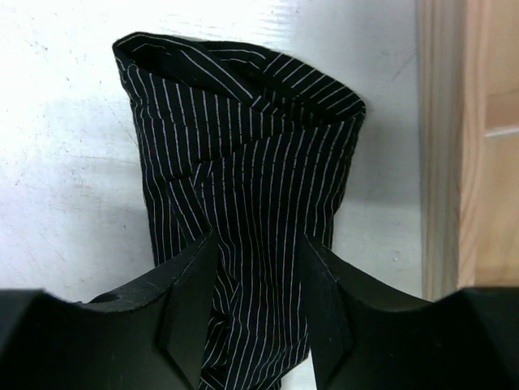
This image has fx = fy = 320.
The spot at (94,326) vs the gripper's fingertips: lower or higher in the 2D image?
lower
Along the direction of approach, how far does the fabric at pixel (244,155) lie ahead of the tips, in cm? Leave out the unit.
3.6
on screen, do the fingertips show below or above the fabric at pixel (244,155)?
below
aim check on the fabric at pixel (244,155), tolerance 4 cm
yes
